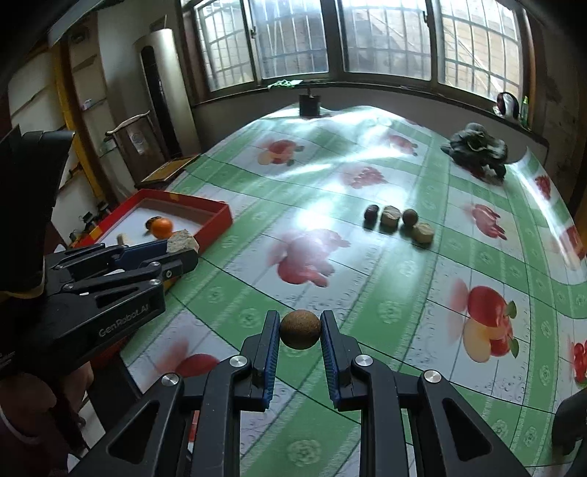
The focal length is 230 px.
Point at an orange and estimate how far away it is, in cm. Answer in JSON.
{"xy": [161, 227], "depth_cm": 27.1}
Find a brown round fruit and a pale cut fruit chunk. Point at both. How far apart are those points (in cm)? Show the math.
Brown round fruit: pixel (300, 325), depth ≈ 11.0 cm
Pale cut fruit chunk: pixel (476, 340), depth ≈ 14.9 cm
Gap in the image plane ≈ 16.8 cm
Depth gap = 14.9 − 11.0 = 3.9 cm
Total distance = √(gap in the image plane² + depth gap²) = √(16.8² + 3.9²) = 17.2 cm
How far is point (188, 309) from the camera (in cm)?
21.3
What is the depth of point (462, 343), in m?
0.15
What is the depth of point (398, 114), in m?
1.00
